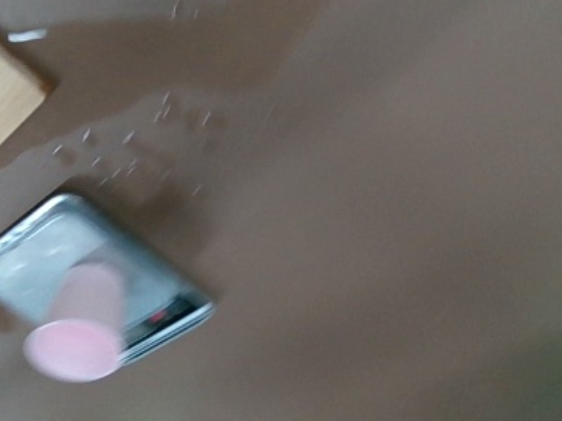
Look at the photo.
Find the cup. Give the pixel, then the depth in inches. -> column 75, row 328, 19in
